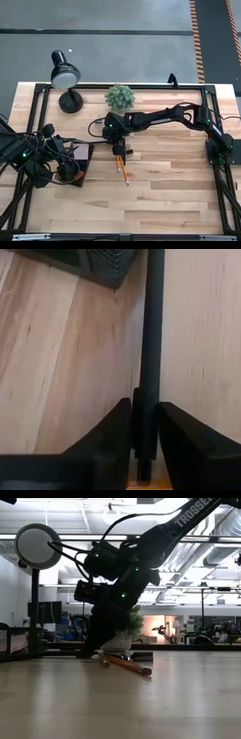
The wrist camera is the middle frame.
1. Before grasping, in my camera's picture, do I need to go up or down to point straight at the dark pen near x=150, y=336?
Shift up, then it points at the dark pen near x=150, y=336.
